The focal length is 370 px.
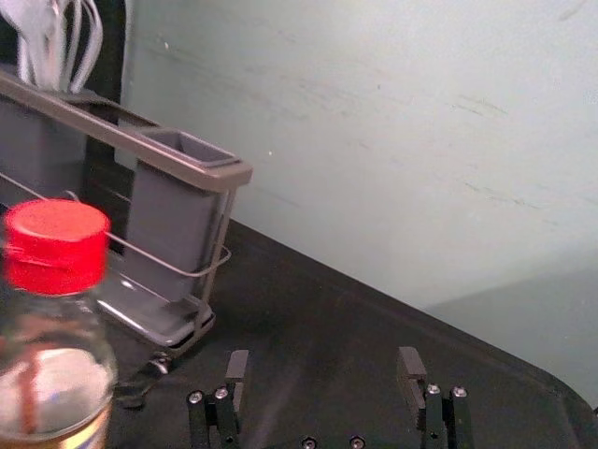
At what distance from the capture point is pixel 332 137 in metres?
0.77

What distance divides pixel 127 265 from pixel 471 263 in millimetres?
660

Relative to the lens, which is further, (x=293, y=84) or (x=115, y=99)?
(x=115, y=99)

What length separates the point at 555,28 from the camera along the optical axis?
59.1 cm

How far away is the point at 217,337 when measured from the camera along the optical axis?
0.34 metres

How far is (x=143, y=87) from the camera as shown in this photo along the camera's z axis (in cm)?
88.4

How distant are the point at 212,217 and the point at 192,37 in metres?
0.69

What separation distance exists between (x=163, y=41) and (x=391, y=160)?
0.58m

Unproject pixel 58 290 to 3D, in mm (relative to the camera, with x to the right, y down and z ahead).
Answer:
(-79, 21, 120)

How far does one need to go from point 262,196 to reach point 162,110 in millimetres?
324

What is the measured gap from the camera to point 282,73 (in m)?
0.76

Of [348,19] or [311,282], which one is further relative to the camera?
[348,19]

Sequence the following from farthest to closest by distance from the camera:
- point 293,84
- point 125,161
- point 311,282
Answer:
point 125,161 → point 293,84 → point 311,282

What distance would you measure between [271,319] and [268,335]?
0.03 m

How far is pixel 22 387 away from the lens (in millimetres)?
133

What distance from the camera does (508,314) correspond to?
746mm

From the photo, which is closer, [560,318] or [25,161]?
[25,161]

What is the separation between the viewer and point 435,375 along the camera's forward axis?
15.40 inches

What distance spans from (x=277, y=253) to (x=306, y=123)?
0.37 m

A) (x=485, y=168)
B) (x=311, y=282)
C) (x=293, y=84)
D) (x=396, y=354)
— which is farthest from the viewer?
(x=293, y=84)

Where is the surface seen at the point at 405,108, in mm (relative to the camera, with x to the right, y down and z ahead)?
(204, -225, 702)

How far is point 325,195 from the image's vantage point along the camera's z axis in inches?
31.75

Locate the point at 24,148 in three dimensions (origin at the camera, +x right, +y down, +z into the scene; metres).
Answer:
(-0.226, -0.064, 0.301)
